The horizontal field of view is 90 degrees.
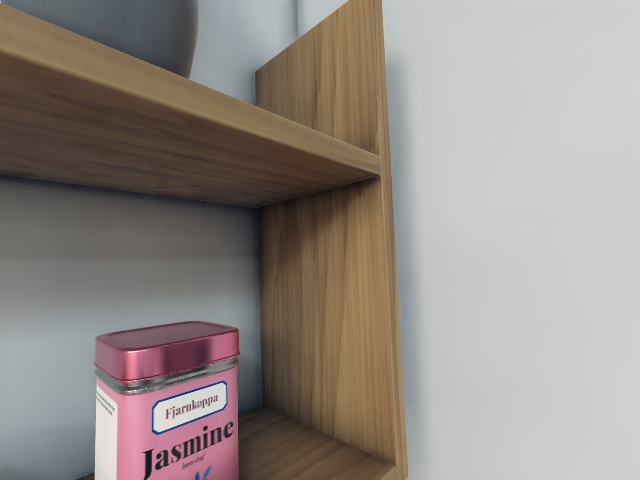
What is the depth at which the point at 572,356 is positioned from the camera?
243 millimetres

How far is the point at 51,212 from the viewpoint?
0.253 meters

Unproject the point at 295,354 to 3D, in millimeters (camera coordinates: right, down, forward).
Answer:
(-26, 121, 338)

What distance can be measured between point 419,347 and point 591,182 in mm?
203

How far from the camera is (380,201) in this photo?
0.272 m

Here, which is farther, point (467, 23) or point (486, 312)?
point (467, 23)

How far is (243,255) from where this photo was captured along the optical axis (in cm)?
37.6

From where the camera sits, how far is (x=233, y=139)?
7.26 inches

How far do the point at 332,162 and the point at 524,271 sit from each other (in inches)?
7.25

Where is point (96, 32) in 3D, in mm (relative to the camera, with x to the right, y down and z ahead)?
(-104, -97, 150)

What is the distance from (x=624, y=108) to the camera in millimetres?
228

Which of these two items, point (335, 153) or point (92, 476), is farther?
point (92, 476)

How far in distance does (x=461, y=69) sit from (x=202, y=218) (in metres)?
0.299

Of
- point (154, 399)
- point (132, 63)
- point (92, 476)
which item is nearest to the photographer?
point (132, 63)

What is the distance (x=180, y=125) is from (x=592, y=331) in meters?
0.308

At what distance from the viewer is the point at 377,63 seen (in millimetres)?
283

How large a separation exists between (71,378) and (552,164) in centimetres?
41.8

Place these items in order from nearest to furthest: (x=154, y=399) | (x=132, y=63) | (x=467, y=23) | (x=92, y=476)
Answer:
(x=132, y=63) → (x=154, y=399) → (x=92, y=476) → (x=467, y=23)

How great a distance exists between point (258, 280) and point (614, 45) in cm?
37.9

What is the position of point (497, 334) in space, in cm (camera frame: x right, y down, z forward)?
(15.4, 8.2, 27.9)

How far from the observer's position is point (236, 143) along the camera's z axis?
0.625 feet

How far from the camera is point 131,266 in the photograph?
29.0cm

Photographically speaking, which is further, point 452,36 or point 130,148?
point 452,36
